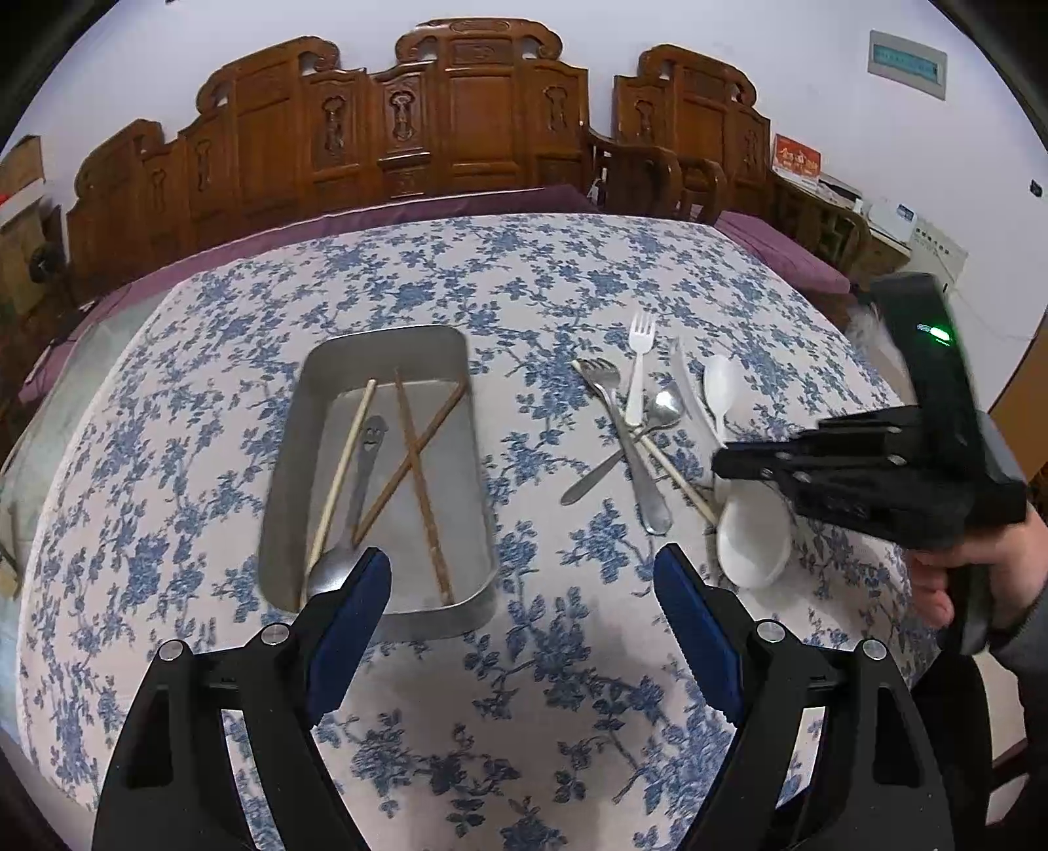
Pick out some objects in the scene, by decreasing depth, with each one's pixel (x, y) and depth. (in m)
1. purple seat cushion: [557, 198], 1.034 m
2. purple seat cushion: [804, 271], 0.861 m
3. white plastic fork: [642, 331], 0.390 m
4. metal fork: [601, 375], 0.326 m
5. white plastic knife: [694, 406], 0.324 m
6. gray metal tray: [431, 361], 0.311 m
7. metal spoon: [666, 409], 0.306 m
8. wooden chopstick: [441, 569], 0.225 m
9. metal spoon: [329, 572], 0.212 m

